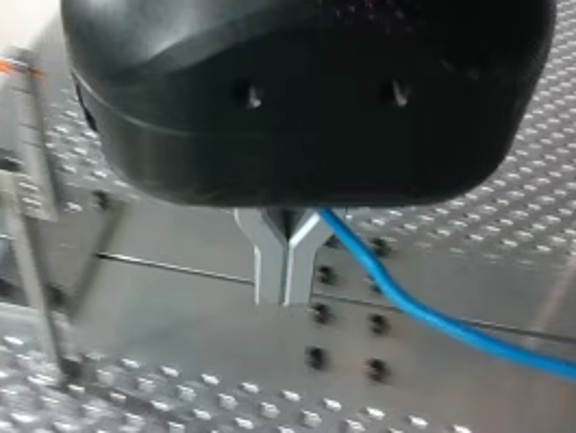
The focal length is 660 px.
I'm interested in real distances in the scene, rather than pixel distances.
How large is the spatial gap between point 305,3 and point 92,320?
0.294 meters

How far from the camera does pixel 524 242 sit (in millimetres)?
423

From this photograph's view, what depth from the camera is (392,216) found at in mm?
427

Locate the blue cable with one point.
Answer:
(459, 336)

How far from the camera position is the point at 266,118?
8.2 cm

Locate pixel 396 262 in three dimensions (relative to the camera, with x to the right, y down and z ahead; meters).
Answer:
(0.064, 0.027, 0.397)

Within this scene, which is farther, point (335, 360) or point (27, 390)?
point (335, 360)

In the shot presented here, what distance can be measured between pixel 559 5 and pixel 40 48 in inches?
20.12

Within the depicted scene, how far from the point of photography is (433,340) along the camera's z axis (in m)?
0.354

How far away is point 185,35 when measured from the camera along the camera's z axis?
0.074 meters

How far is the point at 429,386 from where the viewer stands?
33.2 centimetres

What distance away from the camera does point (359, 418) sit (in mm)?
313

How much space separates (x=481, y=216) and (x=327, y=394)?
179 mm

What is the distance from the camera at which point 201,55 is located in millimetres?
75

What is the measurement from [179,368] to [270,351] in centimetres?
4.8

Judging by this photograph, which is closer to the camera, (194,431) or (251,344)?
(194,431)

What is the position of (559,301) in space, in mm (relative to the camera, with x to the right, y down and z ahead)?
(153, 48, 388)

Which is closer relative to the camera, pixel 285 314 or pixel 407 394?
pixel 407 394
